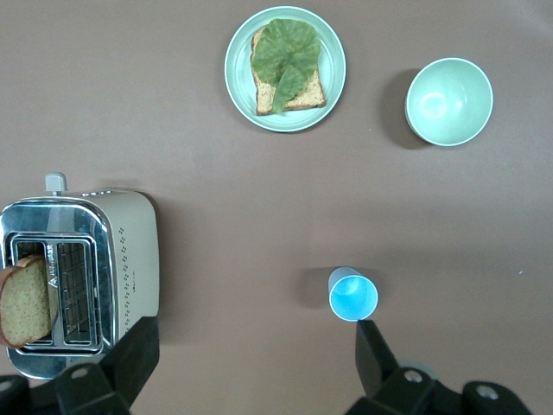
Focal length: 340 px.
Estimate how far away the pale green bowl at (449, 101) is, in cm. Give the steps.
Real span ≈ 13.5 cm
Opposite edges: (448, 58), (448, 145)
Span in the image = 145 - 58 = 87 px
Depth = focal length · real span / span in the image = 340 · 13.5 / 87 = 52.8 cm
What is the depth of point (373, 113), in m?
0.575
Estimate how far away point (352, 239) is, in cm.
60.4
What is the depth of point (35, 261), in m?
0.430
